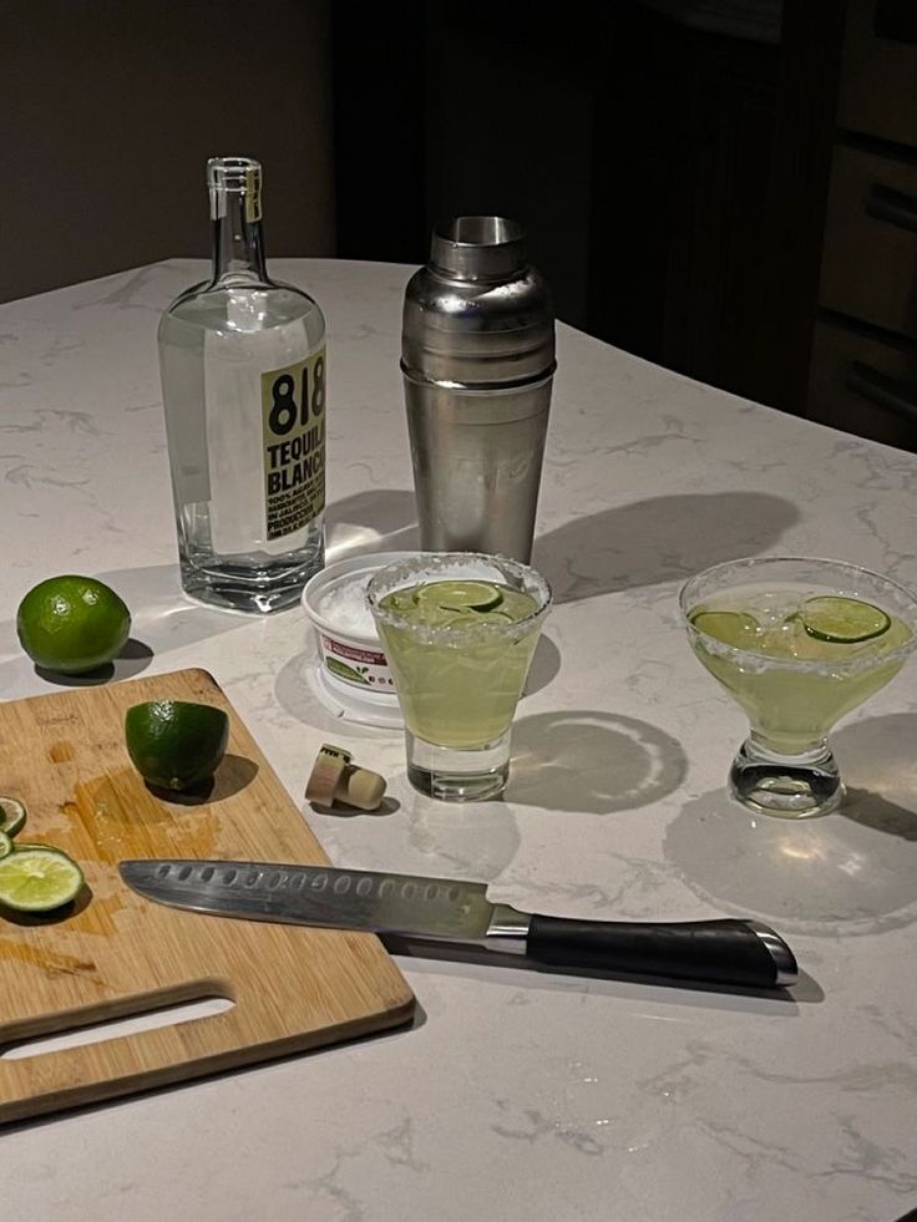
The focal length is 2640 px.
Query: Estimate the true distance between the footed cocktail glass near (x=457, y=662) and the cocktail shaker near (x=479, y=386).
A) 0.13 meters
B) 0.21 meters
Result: B)
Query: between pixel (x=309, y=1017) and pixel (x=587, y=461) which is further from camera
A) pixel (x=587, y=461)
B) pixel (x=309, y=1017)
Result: A)
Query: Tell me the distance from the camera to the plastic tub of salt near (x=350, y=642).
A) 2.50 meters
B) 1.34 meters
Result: B)
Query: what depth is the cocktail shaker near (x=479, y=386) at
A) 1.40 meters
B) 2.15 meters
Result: A)
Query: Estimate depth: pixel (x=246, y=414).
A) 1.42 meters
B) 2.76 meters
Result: A)
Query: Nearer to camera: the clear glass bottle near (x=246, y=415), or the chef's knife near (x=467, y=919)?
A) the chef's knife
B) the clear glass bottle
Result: A)
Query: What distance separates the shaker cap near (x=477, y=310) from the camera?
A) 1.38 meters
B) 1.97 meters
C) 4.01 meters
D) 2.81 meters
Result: A)
